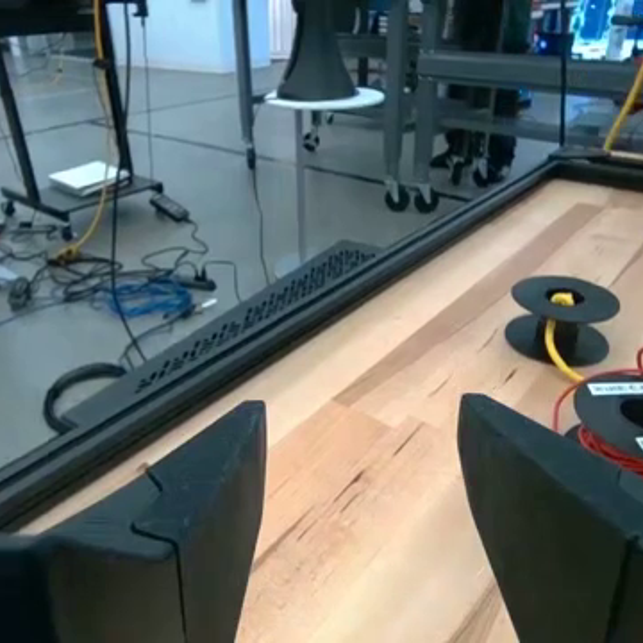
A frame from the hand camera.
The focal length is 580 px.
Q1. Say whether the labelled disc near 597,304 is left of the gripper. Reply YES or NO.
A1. NO.

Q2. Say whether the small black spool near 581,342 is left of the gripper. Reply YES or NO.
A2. NO.

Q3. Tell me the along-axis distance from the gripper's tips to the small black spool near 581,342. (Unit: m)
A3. Around 0.268 m.

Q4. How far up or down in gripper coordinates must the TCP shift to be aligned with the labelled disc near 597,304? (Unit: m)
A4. Down 0.057 m.

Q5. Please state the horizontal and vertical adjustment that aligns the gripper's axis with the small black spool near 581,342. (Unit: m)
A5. Right 0.173 m / down 0.087 m.

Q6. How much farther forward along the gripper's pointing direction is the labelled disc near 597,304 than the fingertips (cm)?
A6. Around 25.6 cm.

